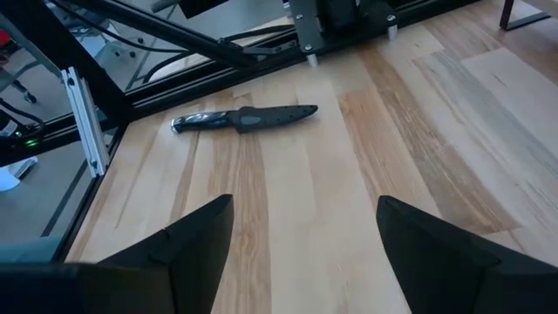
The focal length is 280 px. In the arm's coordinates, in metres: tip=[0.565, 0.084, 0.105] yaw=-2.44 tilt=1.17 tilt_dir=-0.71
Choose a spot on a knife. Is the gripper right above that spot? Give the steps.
Knife: at (245, 118)
Spot straight below the gripper: (353, 298)
Gap right in the image ≈ -0.086 m
Gap up in the image ≈ 0.199 m
Image right, in the arm's axes = (cos(yaw), sin(yaw)) = (cos(-2.44), sin(-2.44)) = (-0.764, -0.645)
Image up, in the arm's axes = (-sin(yaw), cos(yaw)) = (0.645, -0.764)
Move = gap right * image right + gap up * image up = -0.086 * (-0.764, -0.645) + 0.199 * (0.645, -0.764) = (0.194, -0.097) m
New position = tip + move = (0.565, 0.084) + (0.194, -0.097) = (0.759, -0.013) m
Distance to move = sqrt(0.194^2 + (-0.097)^2) = 0.217 m
Lined up (within 0.02 m)? 0.217 >= 0.02, so no
